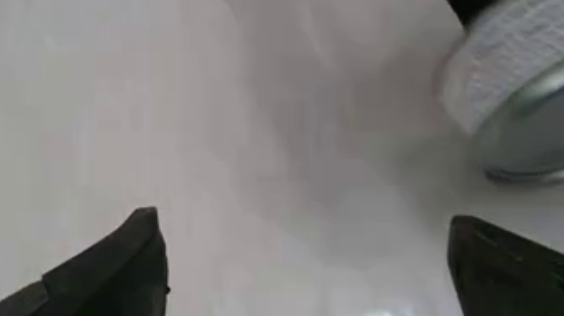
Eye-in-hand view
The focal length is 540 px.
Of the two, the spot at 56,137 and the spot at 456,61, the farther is the spot at 56,137.
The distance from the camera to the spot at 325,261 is 19.5 cm.
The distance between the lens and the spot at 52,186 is 21.2 cm.
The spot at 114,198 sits 20.9 cm from the camera.
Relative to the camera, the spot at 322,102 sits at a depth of 23.1 cm.
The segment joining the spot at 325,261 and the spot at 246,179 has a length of 4.4 cm.
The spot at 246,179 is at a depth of 21.2 cm.
